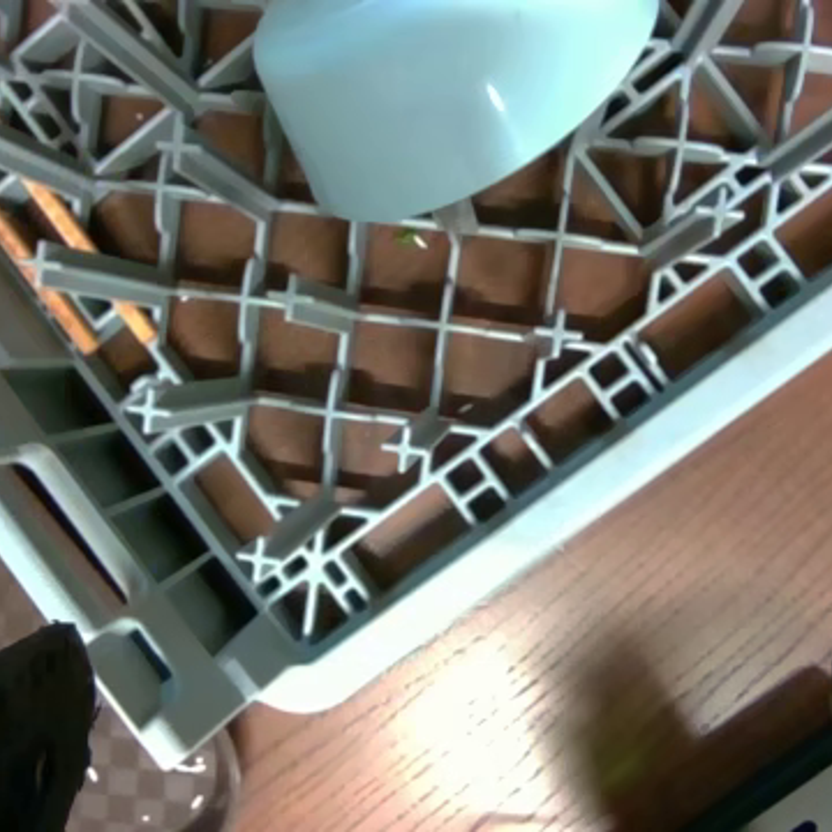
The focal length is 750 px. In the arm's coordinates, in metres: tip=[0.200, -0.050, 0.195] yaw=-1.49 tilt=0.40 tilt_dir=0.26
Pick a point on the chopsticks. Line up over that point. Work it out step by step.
Chopsticks: pixel (63, 220)
Going straight down, the gripper lands at: (486, 490)
Offset right in the picture ~ -0.165 m
Offset up in the picture ~ 0.102 m
Picture right, in the arm's axes = (cos(yaw), sin(yaw)) = (cos(-1.49), sin(-1.49)) = (0.081, -0.997)
Picture up, in the arm's axes = (-sin(yaw), cos(yaw)) = (0.997, 0.081)
Move = offset right * picture right + offset up * picture up = -0.165 * (0.081, -0.997) + 0.102 * (0.997, 0.081) = (0.088, 0.173) m
Goal = tip + move = (0.200, -0.050) + (0.088, 0.173) = (0.288, 0.123) m
Distance to move = sqrt(0.088**2 + 0.173**2) = 0.194 m
Lined up before moving (within 0.02 m)? 0.194 >= 0.02, so no
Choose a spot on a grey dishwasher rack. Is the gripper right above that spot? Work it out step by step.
Grey dishwasher rack: pixel (61, 417)
Going straight down, the gripper lands at: (486, 490)
Offset right in the picture ~ -0.153 m
Offset up in the picture ~ 0.026 m
Picture right, in the arm's axes = (cos(yaw), sin(yaw)) = (cos(-1.49), sin(-1.49)) = (0.081, -0.997)
Picture up, in the arm's axes = (-sin(yaw), cos(yaw)) = (0.997, 0.081)
Move = offset right * picture right + offset up * picture up = -0.153 * (0.081, -0.997) + 0.026 * (0.997, 0.081) = (0.014, 0.155) m
Goal = tip + move = (0.200, -0.050) + (0.014, 0.155) = (0.214, 0.105) m
Distance to move = sqrt(0.014**2 + 0.155**2) = 0.156 m
Lined up (within 0.02 m)? 0.156 >= 0.02, so no
